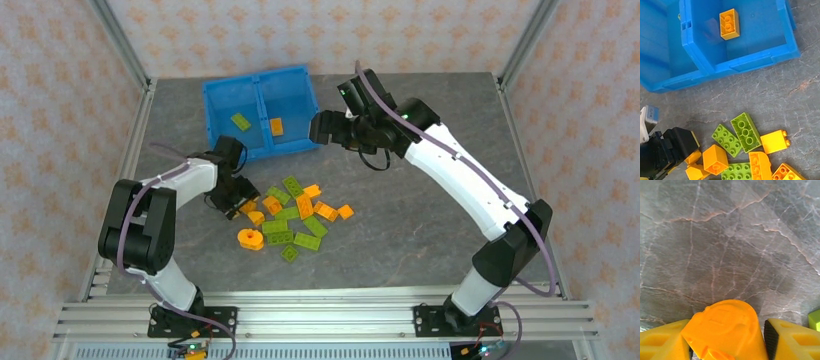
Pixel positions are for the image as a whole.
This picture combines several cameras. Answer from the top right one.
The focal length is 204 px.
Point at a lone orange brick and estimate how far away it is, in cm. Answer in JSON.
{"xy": [729, 24], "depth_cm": 38.5}
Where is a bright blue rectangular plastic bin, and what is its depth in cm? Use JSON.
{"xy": [739, 60], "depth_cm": 33.4}
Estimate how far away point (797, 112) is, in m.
0.341
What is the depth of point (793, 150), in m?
0.338
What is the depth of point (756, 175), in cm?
34.4
